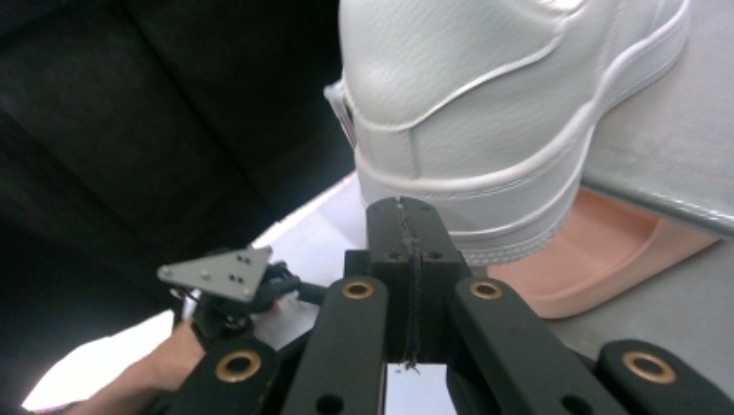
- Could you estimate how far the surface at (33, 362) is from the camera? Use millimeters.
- About 1144 mm.
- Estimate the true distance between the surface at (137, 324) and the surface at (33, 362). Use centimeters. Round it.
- About 28 cm.
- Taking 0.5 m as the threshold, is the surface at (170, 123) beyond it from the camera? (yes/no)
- Yes.
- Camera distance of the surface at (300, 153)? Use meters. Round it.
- About 1.37 m.
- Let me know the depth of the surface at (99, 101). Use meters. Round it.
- About 0.99 m.
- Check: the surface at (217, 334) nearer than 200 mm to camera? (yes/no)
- No.
